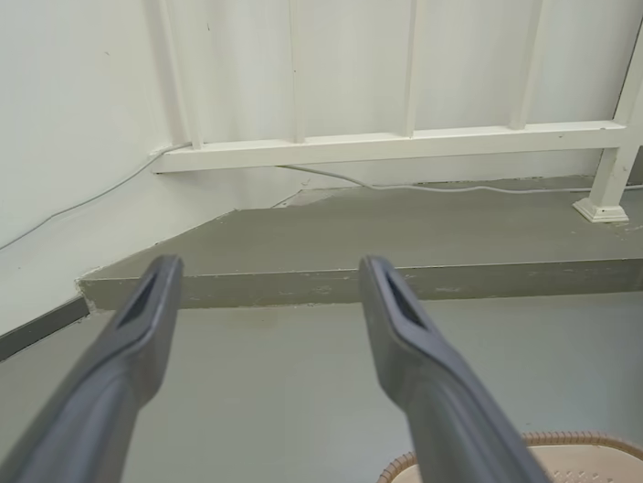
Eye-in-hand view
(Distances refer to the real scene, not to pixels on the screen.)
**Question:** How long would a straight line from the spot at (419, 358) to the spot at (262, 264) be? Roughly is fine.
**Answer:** 0.71 meters

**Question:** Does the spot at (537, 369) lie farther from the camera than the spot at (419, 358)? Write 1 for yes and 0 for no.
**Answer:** 1

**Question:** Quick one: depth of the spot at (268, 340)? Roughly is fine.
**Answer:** 0.72 meters

